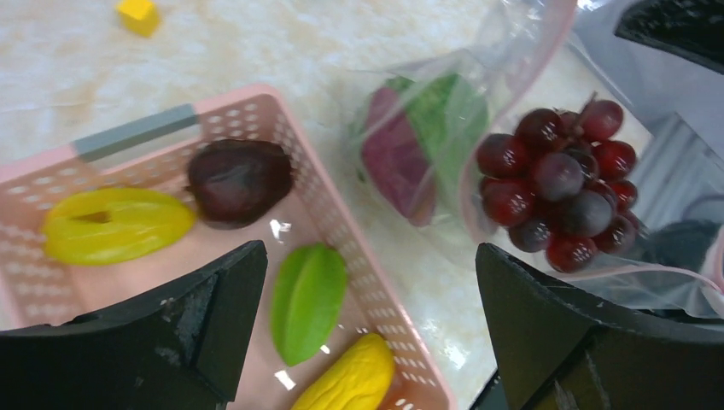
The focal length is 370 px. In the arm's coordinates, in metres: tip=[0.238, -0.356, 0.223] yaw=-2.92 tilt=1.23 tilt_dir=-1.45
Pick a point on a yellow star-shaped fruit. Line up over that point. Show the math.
Yellow star-shaped fruit: at (115, 225)
Going straight down, the gripper lands at: (317, 294)
Error right in the picture ≈ -0.147 m
Error up in the picture ≈ 0.043 m
Picture right, in the arm's axes = (cos(yaw), sin(yaw)) = (cos(-2.92), sin(-2.92)) = (-0.976, -0.220)
Picture up, in the arm's axes = (-sin(yaw), cos(yaw)) = (0.220, -0.976)
Move = error right × picture right + error up × picture up = -0.147 × (-0.976, -0.220) + 0.043 × (0.220, -0.976) = (0.153, -0.010) m
New position = tip + move = (0.238, -0.356) + (0.153, -0.010) = (0.391, -0.366) m
Length of the move = √(0.153² + (-0.010)²) = 0.153 m
Lined up before moving (within 0.02 m)? 0.153 ≥ 0.02, so no
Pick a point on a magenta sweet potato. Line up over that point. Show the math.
Magenta sweet potato: at (394, 158)
Going straight down, the gripper lands at: (317, 294)
Error right in the picture ≈ 0.042 m
Error up in the picture ≈ 0.090 m
Picture right, in the arm's axes = (cos(yaw), sin(yaw)) = (cos(-2.92), sin(-2.92)) = (-0.976, -0.220)
Picture up, in the arm's axes = (-sin(yaw), cos(yaw)) = (0.220, -0.976)
Move = error right × picture right + error up × picture up = 0.042 × (-0.976, -0.220) + 0.090 × (0.220, -0.976) = (-0.021, -0.097) m
New position = tip + move = (0.238, -0.356) + (-0.021, -0.097) = (0.217, -0.453) m
Length of the move = √((-0.021)² + (-0.097)²) = 0.099 m
Lined up before moving (within 0.02 m)? 0.099 ≥ 0.02, so no
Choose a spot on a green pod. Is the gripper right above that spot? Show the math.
Green pod: at (307, 301)
Going straight down, the gripper lands at: (317, 294)
Error right in the picture ≈ -0.007 m
Error up in the picture ≈ -0.006 m
Picture right, in the arm's axes = (cos(yaw), sin(yaw)) = (cos(-2.92), sin(-2.92)) = (-0.976, -0.220)
Picture up, in the arm's axes = (-sin(yaw), cos(yaw)) = (0.220, -0.976)
Move = error right × picture right + error up × picture up = -0.007 × (-0.976, -0.220) + (-0.006) × (0.220, -0.976) = (0.006, 0.007) m
New position = tip + move = (0.238, -0.356) + (0.006, 0.007) = (0.244, -0.349) m
Length of the move = √(0.006² + 0.007²) = 0.009 m
Lined up (within 0.02 m)? 0.009 < 0.02, so yes
